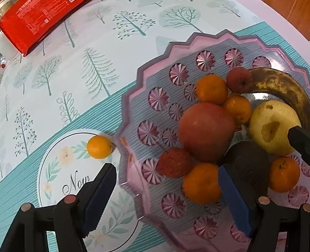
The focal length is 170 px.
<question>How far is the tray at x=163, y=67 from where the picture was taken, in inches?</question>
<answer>Approximately 7.4 in.</answer>
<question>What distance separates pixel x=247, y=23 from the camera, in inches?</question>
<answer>Approximately 10.5 in.</answer>
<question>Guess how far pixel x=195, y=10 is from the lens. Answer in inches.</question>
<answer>Approximately 11.7 in.</answer>
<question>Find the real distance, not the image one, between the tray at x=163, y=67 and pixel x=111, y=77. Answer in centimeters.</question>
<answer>Approximately 11.7 cm.</answer>
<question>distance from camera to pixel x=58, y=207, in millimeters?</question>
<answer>Approximately 67 mm.</answer>
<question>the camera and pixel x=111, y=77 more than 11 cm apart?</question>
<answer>Yep.</answer>
